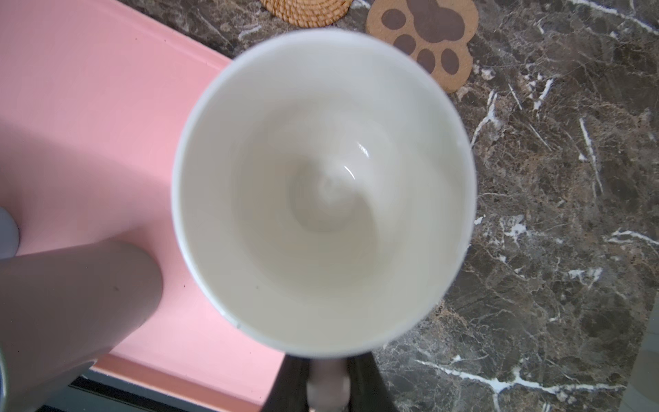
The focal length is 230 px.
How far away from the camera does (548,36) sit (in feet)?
0.845

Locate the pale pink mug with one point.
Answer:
[321,192]

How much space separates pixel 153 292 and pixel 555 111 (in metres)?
0.440

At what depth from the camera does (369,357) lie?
0.232 feet

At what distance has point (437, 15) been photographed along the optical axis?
234 mm

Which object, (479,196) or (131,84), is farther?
(479,196)

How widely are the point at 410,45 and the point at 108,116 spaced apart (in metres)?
0.284

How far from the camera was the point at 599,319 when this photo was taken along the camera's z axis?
26.9 centimetres

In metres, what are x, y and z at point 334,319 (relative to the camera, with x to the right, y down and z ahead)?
(0.002, 0.033, 0.070)

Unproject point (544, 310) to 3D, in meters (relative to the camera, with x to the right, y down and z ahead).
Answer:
(0.242, 0.112, 0.260)

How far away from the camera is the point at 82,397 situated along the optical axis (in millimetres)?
201

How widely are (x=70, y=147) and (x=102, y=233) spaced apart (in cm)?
7.3

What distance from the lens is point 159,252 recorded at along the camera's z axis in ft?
0.676

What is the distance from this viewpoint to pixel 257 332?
0.061m

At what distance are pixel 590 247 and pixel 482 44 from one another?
0.251 meters

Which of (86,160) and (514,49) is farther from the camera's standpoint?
(514,49)

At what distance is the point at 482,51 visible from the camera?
0.248m

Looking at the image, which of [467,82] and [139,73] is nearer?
[139,73]
